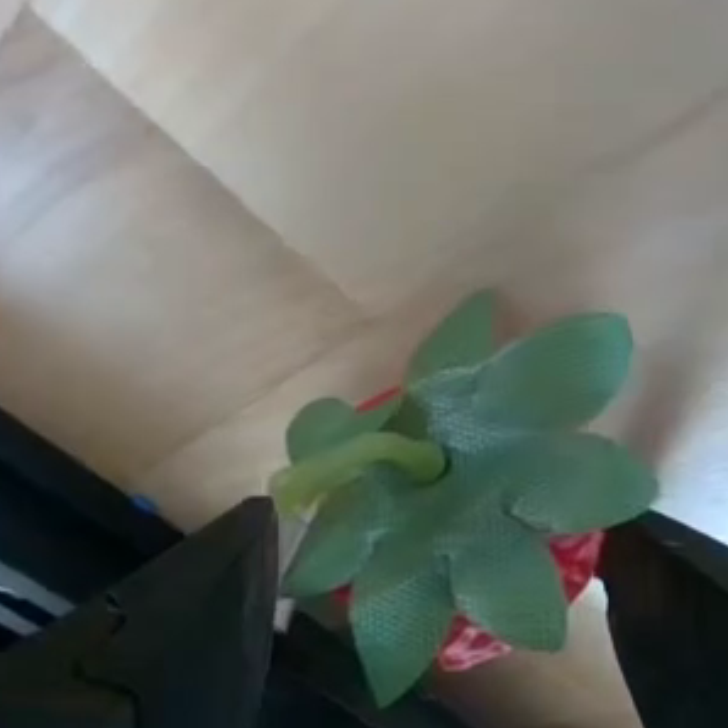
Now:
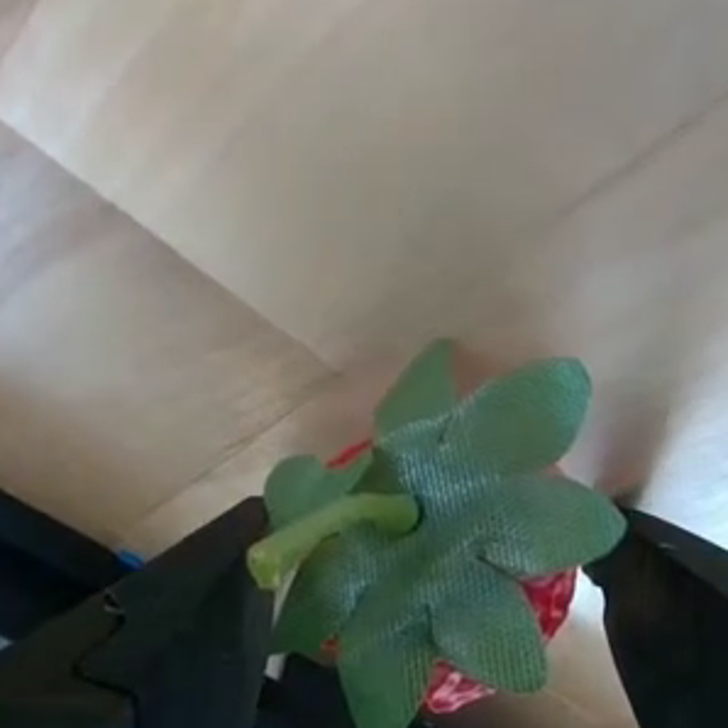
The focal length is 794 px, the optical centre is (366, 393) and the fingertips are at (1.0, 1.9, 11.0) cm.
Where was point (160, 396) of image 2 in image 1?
[186, 333]
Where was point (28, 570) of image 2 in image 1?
[43, 505]
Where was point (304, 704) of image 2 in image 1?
[310, 661]
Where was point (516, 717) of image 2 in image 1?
[520, 695]
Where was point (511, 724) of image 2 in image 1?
[514, 703]
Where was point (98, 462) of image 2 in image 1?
[120, 400]
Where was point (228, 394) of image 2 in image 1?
[257, 334]
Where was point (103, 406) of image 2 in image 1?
[128, 340]
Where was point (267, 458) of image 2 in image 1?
[293, 402]
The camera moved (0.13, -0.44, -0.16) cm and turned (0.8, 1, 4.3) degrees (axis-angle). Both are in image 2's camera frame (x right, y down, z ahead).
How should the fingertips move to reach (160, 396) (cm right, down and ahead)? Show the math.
In image 1: (186, 333)
Lens distortion: small
With the camera's turn undone = (186, 333) rotated by (-0.8, -1, -4.3) degrees = (168, 358)
Disparity in y = 358 - 396 = -38 px
Pixels from centre = 358 - 393 = -35 px
Depth = (focal length * move down - pixels from centre * move ahead) / disparity = (794 * (-0.44) - (-35) * (-0.16)) / (-38) = (-349.36 - 5.6) / (-38) = -354.96 / (-38) = 9.3 cm
Right of the camera = (x - centre x) * depth / focal length = (160 - 366) * 9.3 / 794 = -2.4 cm
Down from the camera = (y - centre y) * depth / focal length = (396 - 393) * 9.3 / 794 = 0.0 cm
From the fingertips = (right, down, depth) - fingertips = (-2.4, 0.0, 9.3) - (1.0, 1.9, 11.0) = (-3.4, -1.9, -1.7) cm
Between the fingers? no
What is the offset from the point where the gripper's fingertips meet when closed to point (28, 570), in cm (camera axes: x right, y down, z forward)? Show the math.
In image 1: (43, 505)
Lens distortion: small
With the camera's turn undone = (43, 505) rotated by (-0.8, -1, -4.3) degrees = (36, 542)
Disparity in y = 542 - 570 = -28 px
Pixels from centre = 542 - 393 = 149 px
Depth = (focal length * move down - pixels from centre * move ahead) / disparity = (794 * (-0.44) - 149 * (-0.16)) / (-28) = (-349.36 - (-23.84)) / (-28) = -325.52 / (-28) = 11.6 cm
Right of the camera = (x - centre x) * depth / focal length = (28 - 366) * 11.6 / 794 = -4.9 cm
Down from the camera = (y - centre y) * depth / focal length = (570 - 393) * 11.6 / 794 = 2.6 cm
From the fingertips = (right, down, depth) - fingertips = (-4.9, 2.6, 11.6) - (1.0, 1.9, 11.0) = (-5.9, 0.7, 0.6) cm
Between the fingers? no
